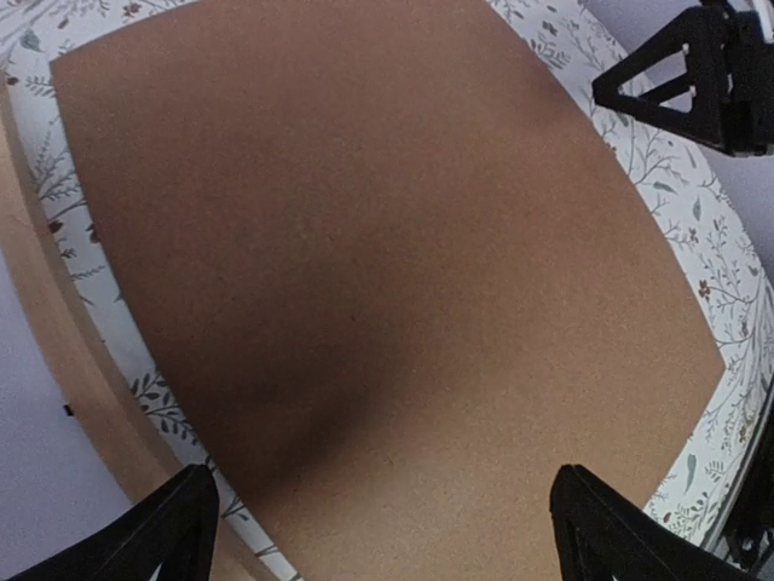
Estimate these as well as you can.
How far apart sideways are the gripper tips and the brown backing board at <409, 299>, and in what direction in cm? right by 1.1
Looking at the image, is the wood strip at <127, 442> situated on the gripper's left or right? left
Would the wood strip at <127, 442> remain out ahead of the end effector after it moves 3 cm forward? No
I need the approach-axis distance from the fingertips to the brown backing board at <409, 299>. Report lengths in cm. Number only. 9.8
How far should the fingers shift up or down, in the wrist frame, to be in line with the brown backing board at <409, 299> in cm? up by 0.4
